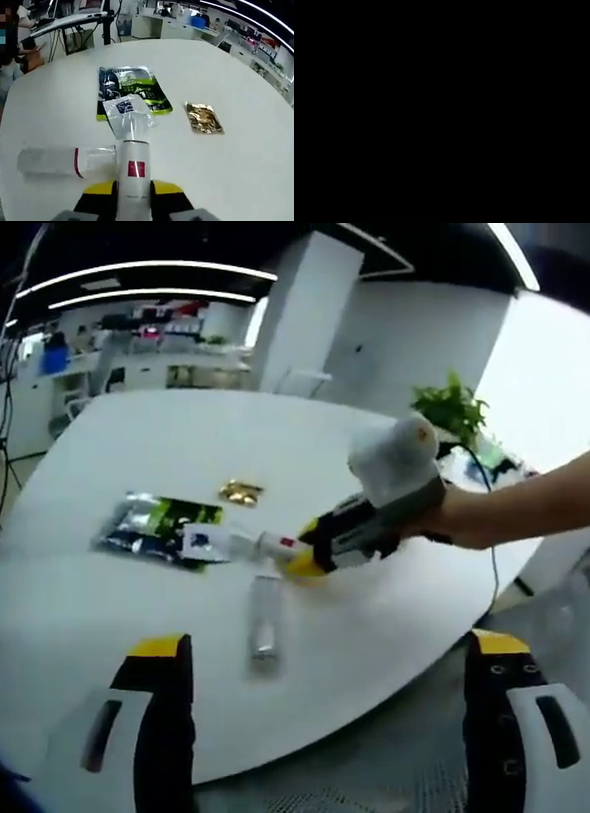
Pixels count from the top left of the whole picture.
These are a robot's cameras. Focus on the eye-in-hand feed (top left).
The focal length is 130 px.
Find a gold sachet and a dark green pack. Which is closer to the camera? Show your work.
Gold sachet: at (204, 118), depth ≈ 19.6 cm
Dark green pack: at (132, 87), depth ≈ 23.3 cm
Compare the depths: 19.6 < 23.3
Closer: gold sachet
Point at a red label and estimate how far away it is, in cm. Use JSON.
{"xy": [136, 168], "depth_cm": 11.0}
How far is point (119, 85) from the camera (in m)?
0.236
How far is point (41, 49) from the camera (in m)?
1.085
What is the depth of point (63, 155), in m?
0.114
